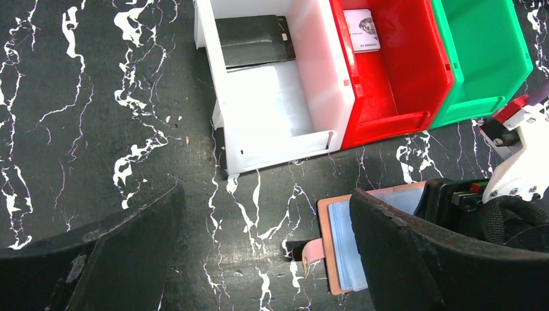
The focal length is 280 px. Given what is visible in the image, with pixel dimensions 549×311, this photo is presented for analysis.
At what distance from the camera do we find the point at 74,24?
271 mm

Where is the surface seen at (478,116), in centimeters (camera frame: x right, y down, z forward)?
(26.8, -5.3, 35.5)

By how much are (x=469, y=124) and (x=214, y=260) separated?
0.382 m

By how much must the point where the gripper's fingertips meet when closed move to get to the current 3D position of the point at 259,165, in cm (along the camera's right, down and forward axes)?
(-0.7, -1.1, 12.0)

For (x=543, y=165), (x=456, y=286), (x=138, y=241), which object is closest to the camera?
(x=456, y=286)

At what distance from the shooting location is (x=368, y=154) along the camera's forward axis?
13.35 inches

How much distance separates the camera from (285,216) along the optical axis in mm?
303

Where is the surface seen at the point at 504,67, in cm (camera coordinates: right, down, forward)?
(28.6, -11.1, 33.7)

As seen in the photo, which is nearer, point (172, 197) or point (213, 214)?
point (172, 197)

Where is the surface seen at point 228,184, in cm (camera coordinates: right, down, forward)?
(-4.2, 2.8, 29.1)

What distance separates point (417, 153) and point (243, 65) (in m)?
0.245

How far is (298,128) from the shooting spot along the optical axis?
0.317 meters

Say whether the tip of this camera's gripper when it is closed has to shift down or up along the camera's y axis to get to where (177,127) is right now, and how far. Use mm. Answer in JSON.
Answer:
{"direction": "up", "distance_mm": 49}

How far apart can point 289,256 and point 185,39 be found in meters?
0.257

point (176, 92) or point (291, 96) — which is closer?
point (176, 92)

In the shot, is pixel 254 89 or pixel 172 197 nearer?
pixel 172 197

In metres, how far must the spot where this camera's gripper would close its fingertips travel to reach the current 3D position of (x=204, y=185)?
0.150

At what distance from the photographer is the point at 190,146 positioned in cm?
28.6

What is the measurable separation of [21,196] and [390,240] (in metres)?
0.298

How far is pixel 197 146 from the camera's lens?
28.8 centimetres

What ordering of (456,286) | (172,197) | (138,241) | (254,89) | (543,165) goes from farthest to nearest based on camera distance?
1. (254,89)
2. (543,165)
3. (172,197)
4. (138,241)
5. (456,286)

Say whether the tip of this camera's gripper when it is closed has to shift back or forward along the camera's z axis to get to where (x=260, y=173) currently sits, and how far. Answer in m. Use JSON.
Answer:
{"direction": "forward", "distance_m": 0.152}

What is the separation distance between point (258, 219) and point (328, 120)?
125mm

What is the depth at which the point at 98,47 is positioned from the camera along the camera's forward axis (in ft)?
0.899

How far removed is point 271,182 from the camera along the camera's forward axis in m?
0.304

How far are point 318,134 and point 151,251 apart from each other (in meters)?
0.201

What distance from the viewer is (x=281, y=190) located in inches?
12.01
